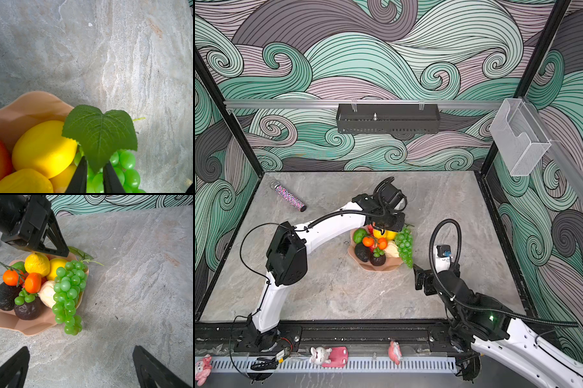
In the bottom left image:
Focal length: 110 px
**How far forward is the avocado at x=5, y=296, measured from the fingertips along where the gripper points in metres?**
0.149 m from the fingertips.

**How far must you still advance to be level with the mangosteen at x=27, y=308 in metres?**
That'd be 0.131 m.

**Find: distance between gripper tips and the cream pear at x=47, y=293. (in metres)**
Estimated at 0.170 m.

